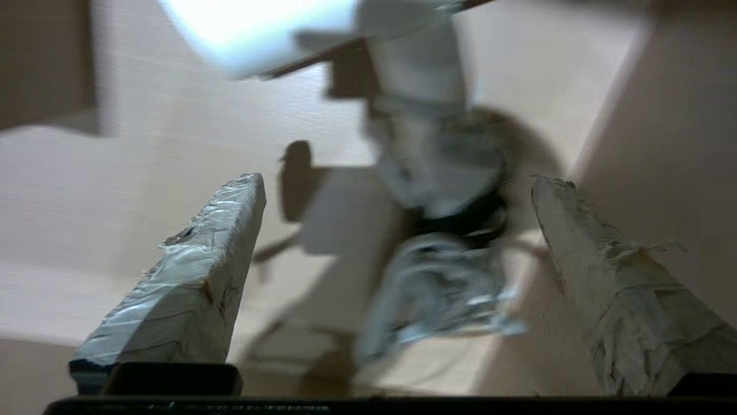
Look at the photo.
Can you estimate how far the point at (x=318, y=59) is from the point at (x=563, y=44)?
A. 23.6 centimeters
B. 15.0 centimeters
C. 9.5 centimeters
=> C.
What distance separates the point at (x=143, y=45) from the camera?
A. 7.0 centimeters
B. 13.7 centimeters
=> B.
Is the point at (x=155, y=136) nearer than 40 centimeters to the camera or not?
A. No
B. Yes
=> B.
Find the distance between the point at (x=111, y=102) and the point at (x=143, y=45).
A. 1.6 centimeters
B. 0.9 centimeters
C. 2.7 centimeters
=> C.
